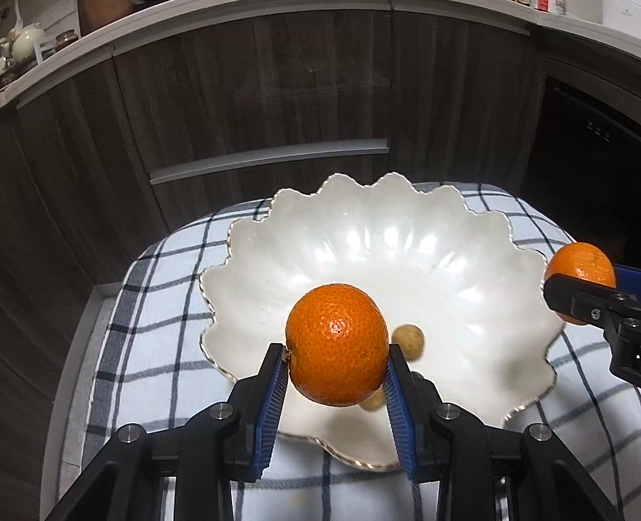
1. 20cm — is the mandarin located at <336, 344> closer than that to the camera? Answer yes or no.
Yes.
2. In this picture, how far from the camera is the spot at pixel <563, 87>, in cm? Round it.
47cm.
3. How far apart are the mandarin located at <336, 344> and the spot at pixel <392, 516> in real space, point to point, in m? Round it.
About 0.16m.
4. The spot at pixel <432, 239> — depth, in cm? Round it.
Around 31cm.
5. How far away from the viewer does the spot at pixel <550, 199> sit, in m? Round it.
It's about 0.63m away.
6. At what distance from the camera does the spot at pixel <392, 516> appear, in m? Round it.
Estimated at 0.15m.
